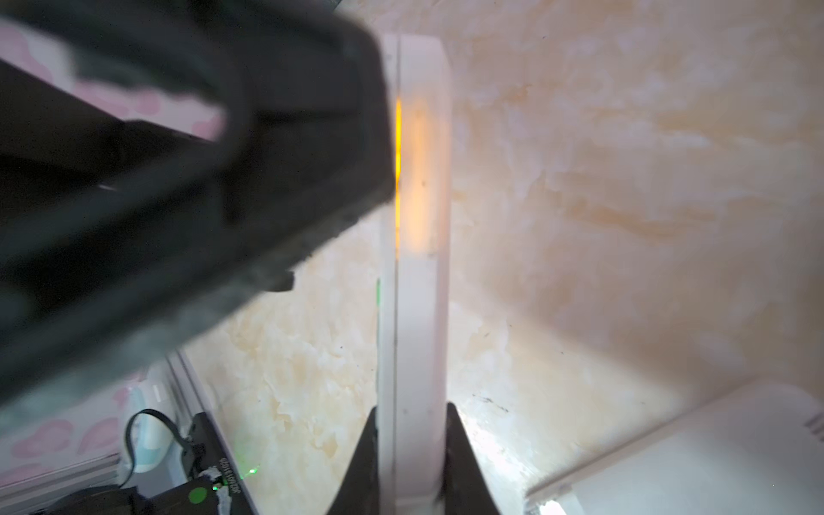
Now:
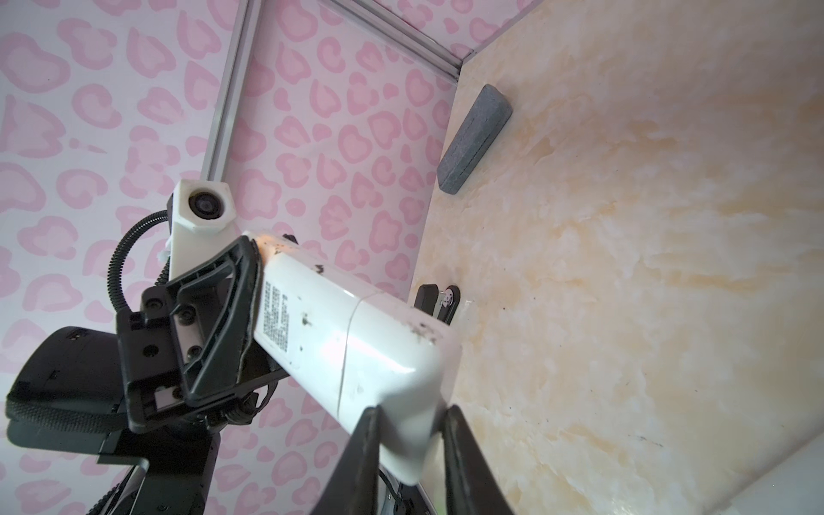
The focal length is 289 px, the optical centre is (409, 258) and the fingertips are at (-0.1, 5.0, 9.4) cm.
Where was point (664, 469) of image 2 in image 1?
[503, 436]
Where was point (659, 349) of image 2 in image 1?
[534, 298]
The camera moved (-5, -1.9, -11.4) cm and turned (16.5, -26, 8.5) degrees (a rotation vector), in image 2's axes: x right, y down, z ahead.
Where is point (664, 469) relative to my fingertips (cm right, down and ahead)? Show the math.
In image 1: (503, 436)
Lens distortion: small
With the camera's turn undone = (503, 436) rotated by (-16.5, 26, -8.5) degrees = (833, 666)
Parallax in y = 666 − 469 = 197 px
Pixels from centre = 666 − 258 = 408 px
Depth = (focal length × move down − pixels from centre × move ahead) / parallax = (289 × (-1.9) − 408 × (-11.4)) / 197 = (-549.1 − (-4651.2)) / 197 = 4102.1 / 197 = 20.8 cm
Right of the camera ≈ 18.5 cm
Down from the camera ≈ 14.3 cm
From the fingertips = (right, down, depth) − fingertips = (18.5, 14.3, 20.8) − (-0.1, 5.0, 9.4) = (18.6, 9.3, 11.4) cm
Between the fingers? no
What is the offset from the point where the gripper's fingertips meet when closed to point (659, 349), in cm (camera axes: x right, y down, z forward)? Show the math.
In image 1: (534, 298)
Lens distortion: small
With the camera's turn undone = (534, 298) rotated by (-16.5, 26, -8.5) degrees = (792, 386)
Parallax in x = 792 − 659 = 133 px
Pixels from centre = 792 − 409 = 383 px
Depth = (focal length × move right − pixels from centre × move ahead) / parallax = (289 × (-5) − 383 × (-11.4)) / 133 = (-1445 − (-4366.2)) / 133 = 2921.2 / 133 = 22.0 cm
Right of the camera ≈ 19.1 cm
Down from the camera ≈ 6.5 cm
From the fingertips = (right, down, depth) − fingertips = (19.1, 6.5, 22.0) − (-0.1, 5.0, 9.4) = (19.2, 1.5, 12.6) cm
Between the fingers? no
